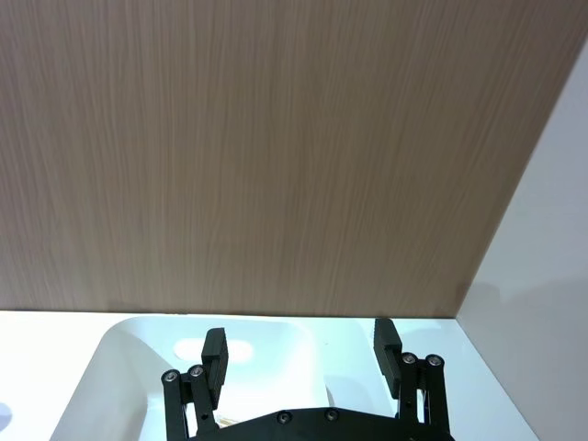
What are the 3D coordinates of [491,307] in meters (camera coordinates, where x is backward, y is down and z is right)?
(-0.489, 0.118, 0.271)

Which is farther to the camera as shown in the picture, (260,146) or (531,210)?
(531,210)

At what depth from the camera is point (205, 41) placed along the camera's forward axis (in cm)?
34.2

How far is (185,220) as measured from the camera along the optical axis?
43.5 centimetres

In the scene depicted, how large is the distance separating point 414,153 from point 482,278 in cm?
22.4

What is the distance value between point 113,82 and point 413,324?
50.8 cm

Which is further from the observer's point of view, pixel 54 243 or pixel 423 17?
pixel 54 243

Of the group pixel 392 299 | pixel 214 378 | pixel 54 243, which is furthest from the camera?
pixel 392 299

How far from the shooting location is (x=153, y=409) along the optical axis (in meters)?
0.38

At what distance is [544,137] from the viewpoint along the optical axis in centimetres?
42.0

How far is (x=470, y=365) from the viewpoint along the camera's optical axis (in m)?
0.50

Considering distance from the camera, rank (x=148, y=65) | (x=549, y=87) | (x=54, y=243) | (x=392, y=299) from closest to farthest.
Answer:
(x=148, y=65), (x=549, y=87), (x=54, y=243), (x=392, y=299)

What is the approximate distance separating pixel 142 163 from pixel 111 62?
10.2 centimetres

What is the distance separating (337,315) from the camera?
1.765ft

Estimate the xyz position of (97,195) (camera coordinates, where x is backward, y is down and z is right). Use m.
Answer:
(-0.407, -0.029, -0.220)

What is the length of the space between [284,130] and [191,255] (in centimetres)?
19.8

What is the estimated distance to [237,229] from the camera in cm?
44.7

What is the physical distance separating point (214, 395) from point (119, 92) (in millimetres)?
326

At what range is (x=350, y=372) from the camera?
466mm

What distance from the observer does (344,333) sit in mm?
521

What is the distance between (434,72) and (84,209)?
41.4 cm

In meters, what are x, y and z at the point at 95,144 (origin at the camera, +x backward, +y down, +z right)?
(-0.379, -0.080, -0.208)
